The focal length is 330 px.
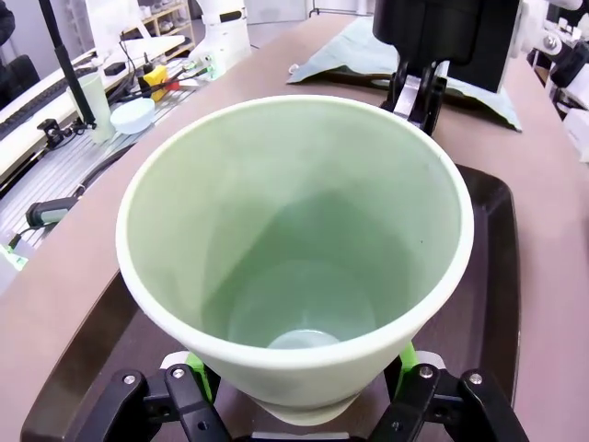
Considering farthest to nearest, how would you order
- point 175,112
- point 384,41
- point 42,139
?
point 42,139 → point 175,112 → point 384,41

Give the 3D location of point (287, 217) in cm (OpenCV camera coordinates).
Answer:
(-0.5, -0.5, 14.3)

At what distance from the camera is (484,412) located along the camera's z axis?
0.242 ft

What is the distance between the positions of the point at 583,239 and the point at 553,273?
77 mm

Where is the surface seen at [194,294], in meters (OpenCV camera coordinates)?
(-0.038, 0.024, 0.117)

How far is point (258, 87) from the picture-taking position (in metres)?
0.489

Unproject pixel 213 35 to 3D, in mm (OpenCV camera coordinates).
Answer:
(-217, -498, 745)

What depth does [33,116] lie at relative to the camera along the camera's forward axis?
0.743m

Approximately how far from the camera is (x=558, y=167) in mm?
339

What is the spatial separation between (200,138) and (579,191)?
43.3 centimetres

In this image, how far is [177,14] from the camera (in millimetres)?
2782

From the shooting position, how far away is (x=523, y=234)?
0.891 feet

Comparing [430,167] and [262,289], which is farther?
[262,289]

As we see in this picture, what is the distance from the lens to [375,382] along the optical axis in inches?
7.56

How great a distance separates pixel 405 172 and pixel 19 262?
0.592m

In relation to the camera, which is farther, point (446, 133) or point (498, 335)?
point (446, 133)

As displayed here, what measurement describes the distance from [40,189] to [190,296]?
0.742 meters

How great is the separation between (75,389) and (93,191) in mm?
242

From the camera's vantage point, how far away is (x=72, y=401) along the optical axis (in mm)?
178

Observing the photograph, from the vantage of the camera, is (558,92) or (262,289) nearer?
(262,289)

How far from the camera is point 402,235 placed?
11.6 cm

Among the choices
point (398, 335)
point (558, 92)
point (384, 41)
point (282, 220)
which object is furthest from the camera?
point (558, 92)

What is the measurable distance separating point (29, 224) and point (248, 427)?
56.4cm
